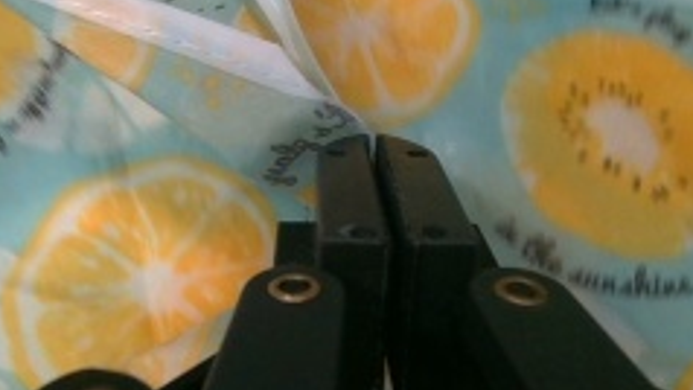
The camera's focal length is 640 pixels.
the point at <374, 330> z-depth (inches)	3
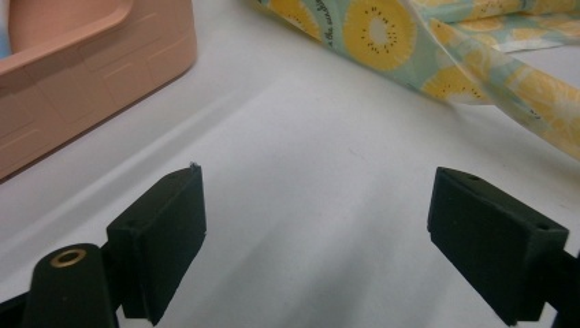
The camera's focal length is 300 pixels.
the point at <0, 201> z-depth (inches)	5
